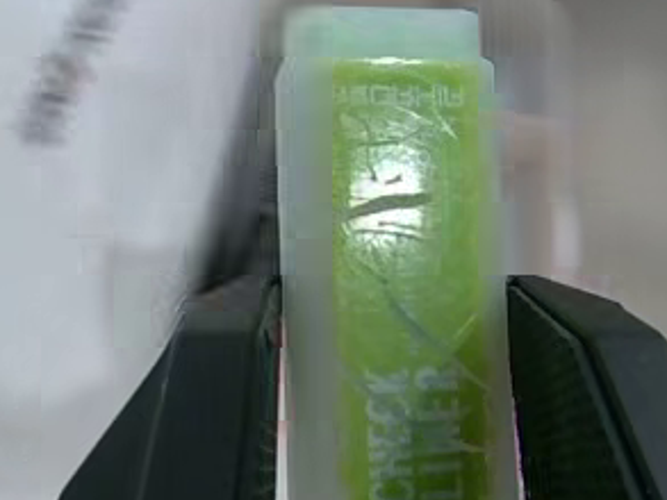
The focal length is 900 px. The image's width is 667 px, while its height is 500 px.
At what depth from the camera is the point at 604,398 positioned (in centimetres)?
7.0

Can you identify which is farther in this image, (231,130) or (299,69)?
(231,130)

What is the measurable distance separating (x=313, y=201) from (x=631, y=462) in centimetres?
4.5

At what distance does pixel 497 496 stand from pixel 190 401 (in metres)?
0.036

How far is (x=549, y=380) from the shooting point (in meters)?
0.082

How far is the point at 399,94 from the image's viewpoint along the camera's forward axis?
0.099 metres

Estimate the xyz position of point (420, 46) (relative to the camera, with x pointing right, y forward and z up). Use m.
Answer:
(0.010, 0.102, 0.023)

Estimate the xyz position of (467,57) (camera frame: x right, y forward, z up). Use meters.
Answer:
(0.015, 0.103, 0.022)

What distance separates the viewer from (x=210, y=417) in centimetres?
6.8

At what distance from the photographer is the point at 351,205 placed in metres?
0.095

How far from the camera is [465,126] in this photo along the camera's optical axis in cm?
9.9

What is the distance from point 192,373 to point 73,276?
14.7 cm

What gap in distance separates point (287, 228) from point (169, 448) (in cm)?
3.7

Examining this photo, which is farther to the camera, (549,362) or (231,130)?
(231,130)

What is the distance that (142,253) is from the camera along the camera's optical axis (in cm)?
22.7

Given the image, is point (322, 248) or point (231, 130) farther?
point (231, 130)

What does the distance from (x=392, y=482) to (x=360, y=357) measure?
0.013m

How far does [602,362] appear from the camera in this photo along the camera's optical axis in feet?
0.239

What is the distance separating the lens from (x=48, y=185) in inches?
8.15

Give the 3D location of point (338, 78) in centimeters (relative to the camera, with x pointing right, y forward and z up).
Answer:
(0.0, 9.9, 1.9)
